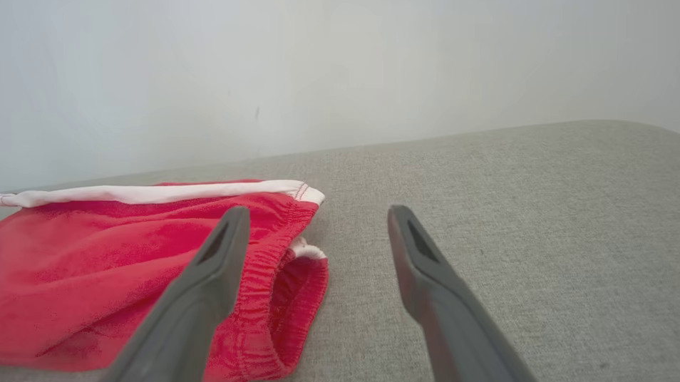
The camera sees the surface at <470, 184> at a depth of 0.265 m.
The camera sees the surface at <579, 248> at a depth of 0.203 m.
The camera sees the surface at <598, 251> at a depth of 0.200 m.
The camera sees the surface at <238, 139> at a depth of 0.509 m.
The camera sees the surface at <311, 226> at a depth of 0.242 m.
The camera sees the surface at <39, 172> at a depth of 0.542 m.
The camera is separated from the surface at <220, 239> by 0.091 m.
